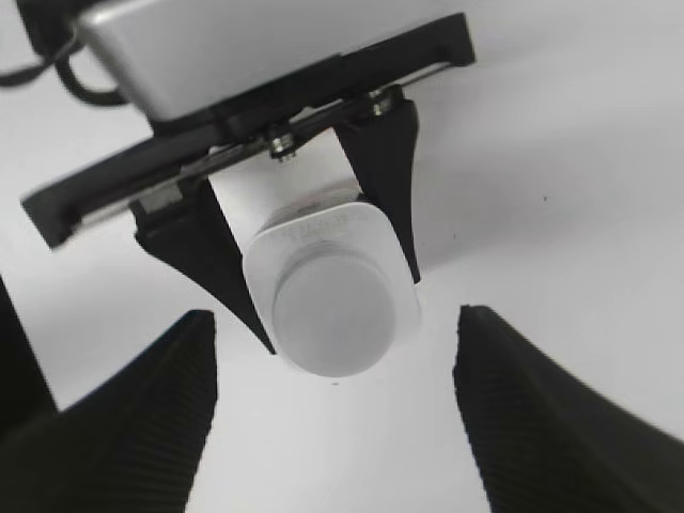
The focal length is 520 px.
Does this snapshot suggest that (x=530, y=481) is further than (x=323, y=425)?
No

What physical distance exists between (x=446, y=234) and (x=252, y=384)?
0.134m

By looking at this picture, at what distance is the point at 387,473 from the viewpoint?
298 millimetres

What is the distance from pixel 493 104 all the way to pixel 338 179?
87 mm

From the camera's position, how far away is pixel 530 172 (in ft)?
0.897

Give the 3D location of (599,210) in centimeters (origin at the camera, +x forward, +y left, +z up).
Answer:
(27.6, -13.3, 1.4)

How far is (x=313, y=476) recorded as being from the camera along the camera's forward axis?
298mm

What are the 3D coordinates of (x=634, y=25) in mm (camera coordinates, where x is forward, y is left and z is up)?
(263, -144, 105)

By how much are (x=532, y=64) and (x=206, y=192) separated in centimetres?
17.6

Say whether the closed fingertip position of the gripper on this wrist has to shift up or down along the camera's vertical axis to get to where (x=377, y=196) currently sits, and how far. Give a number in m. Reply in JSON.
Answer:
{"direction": "up", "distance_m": 0.040}

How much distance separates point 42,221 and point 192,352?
3.97 inches

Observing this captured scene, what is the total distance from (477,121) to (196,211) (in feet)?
0.524

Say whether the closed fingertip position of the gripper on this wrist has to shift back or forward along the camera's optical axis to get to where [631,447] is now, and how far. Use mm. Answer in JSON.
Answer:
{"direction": "back", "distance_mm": 54}

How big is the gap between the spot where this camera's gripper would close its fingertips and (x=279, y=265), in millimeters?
66

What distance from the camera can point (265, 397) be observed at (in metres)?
0.291

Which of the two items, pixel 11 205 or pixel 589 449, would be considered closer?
pixel 589 449

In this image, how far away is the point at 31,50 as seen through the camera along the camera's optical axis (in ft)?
0.852

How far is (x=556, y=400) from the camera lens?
0.080m

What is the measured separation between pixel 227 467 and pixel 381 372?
0.336 feet

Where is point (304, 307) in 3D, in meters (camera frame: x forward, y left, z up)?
(0.155, 0.012, -0.021)

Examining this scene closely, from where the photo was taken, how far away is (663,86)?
0.267 meters

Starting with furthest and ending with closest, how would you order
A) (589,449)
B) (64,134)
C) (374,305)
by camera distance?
(64,134) > (374,305) > (589,449)

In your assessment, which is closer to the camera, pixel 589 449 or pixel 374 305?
pixel 589 449

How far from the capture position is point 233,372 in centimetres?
28.9

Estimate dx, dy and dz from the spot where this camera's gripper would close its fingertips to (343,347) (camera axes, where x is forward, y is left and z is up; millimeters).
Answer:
(37, -1, -8)

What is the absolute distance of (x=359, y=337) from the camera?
6.21 inches

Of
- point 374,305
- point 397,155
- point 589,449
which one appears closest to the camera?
point 589,449
